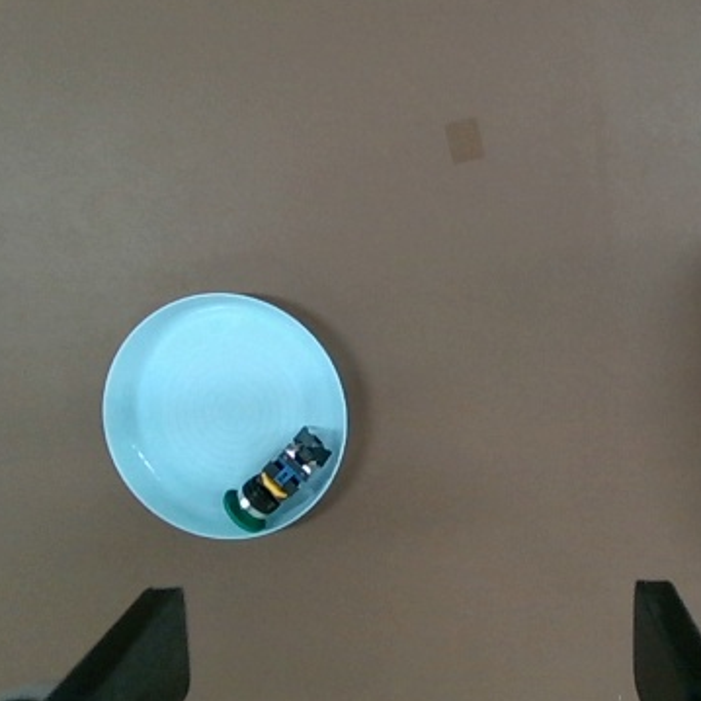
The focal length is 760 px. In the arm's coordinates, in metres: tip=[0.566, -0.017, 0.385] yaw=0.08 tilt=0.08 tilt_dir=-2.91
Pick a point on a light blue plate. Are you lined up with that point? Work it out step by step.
Light blue plate: pixel (219, 375)
Where the gripper would land: (492, 342)
Error right in the picture: about -0.205 m
Error up in the picture: about -0.024 m
Picture right, in the arm's axes = (cos(yaw), sin(yaw)) = (cos(0.08), sin(0.08)) = (0.997, 0.080)
Picture up, in the arm's axes = (-sin(yaw), cos(yaw)) = (-0.080, 0.997)
Move = error right * picture right + error up * picture up = -0.205 * (0.997, 0.080) + (-0.024) * (-0.080, 0.997) = (-0.202, -0.040) m
Target = tip + move = (0.566, -0.017) + (-0.202, -0.040) = (0.364, -0.057) m
Length of the move = sqrt((-0.202)^2 + (-0.040)^2) = 0.206 m
Lined up (within 0.02 m)? 0.206 >= 0.02, so no
